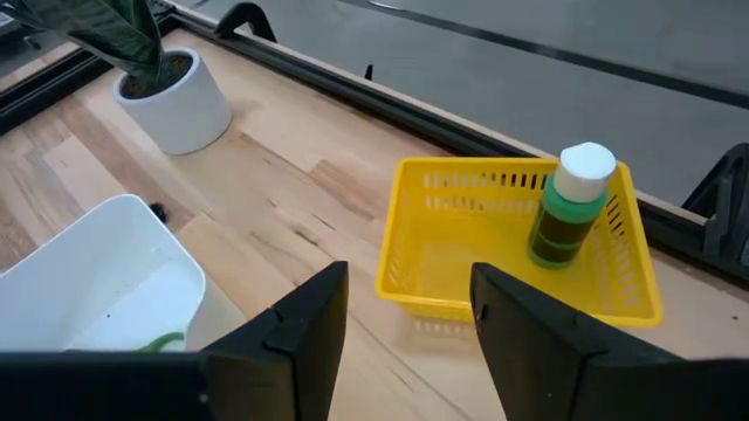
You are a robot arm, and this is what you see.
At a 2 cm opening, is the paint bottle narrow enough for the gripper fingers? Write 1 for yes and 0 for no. 0
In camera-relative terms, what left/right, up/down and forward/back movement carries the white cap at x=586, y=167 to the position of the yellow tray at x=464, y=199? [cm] 4 cm to the left; 1 cm down; 10 cm forward.
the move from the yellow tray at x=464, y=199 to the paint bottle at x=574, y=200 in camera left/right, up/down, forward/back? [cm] 4 cm to the right; 0 cm down; 9 cm back.
